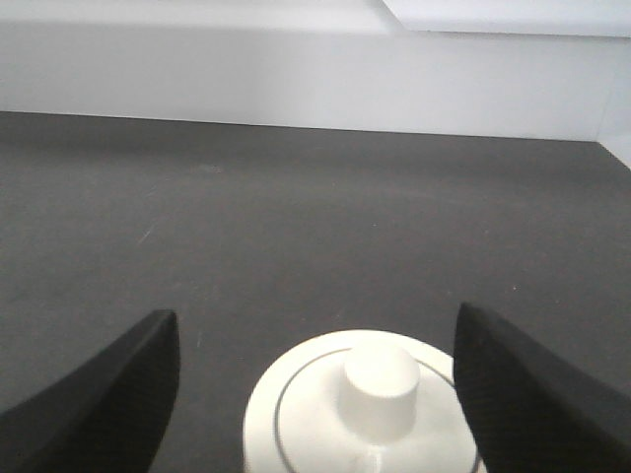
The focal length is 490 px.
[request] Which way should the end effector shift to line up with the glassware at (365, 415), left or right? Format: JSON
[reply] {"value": "right"}
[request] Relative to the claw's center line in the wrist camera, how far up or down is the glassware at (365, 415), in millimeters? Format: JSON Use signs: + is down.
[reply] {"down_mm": 31}
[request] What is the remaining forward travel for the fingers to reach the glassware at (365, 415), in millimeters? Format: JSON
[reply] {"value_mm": 9}
